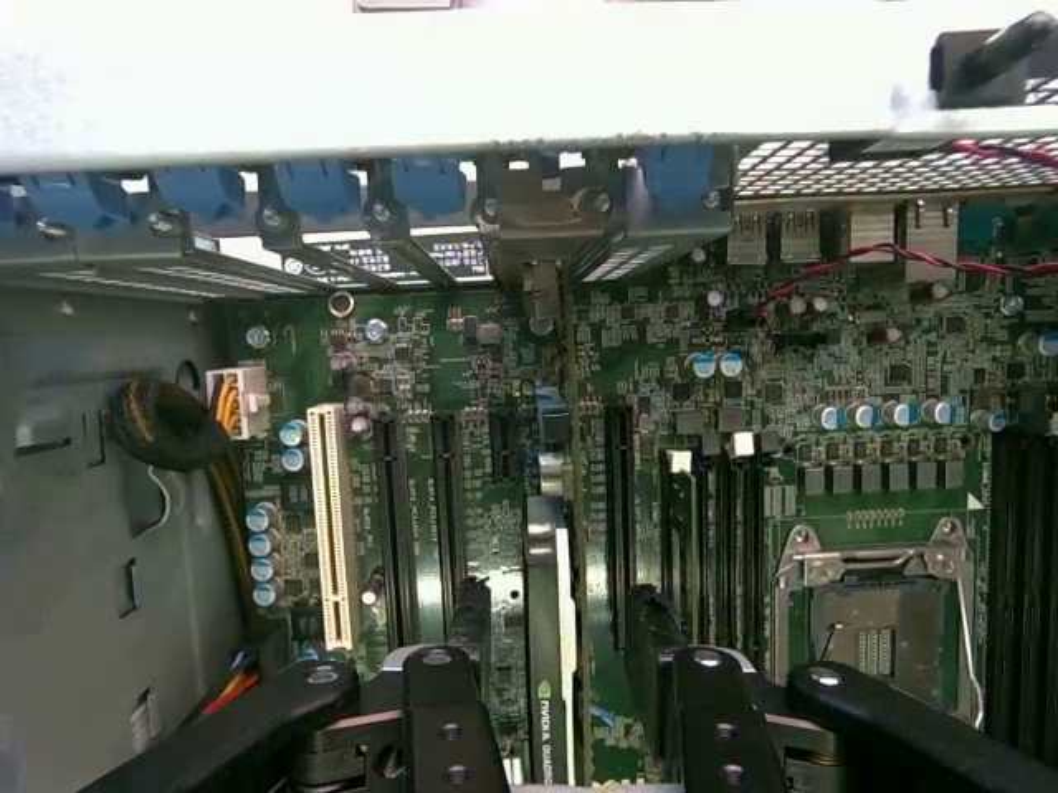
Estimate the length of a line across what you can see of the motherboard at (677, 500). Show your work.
True span ≈ 27.2 cm
Endpoints: (255, 574), (992, 446)
Span in the image = √((992 - 255)² + (574 - 446)²) = 748 px
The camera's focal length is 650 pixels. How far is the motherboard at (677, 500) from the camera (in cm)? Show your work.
Depth = focal length × true span / span in the image = 650 × 27.2 / 748 = 23.6 cm
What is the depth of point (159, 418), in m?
0.174
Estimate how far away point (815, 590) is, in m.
0.240
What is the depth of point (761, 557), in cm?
23.8
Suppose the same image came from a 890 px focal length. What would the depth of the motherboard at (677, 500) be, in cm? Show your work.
Depth = focal length × true span / span in the image = 890 × 27.2 / 748 = 32.4 cm
